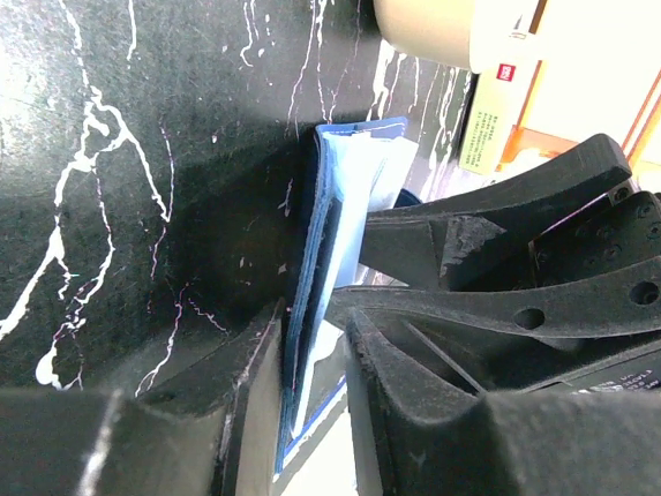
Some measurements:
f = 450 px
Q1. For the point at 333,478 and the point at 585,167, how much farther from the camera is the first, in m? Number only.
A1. 0.341

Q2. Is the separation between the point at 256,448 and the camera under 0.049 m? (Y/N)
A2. N.

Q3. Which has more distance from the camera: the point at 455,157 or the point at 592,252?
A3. point at 455,157

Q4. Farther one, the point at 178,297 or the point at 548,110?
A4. point at 548,110

